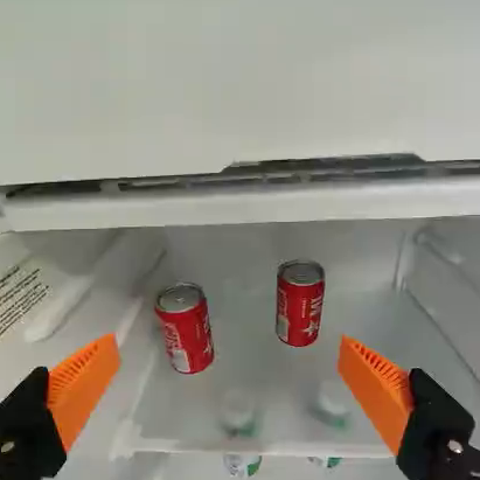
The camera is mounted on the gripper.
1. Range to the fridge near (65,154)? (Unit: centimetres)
It's roughly 12.1cm from the lens.
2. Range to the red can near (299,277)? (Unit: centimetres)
It's roughly 32.6cm from the lens.
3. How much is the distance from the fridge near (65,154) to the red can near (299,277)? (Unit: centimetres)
That's roughly 26.0cm.
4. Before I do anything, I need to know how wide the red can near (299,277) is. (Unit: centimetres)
5.3cm or so.
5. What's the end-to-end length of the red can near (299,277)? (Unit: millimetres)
Roughly 108mm.
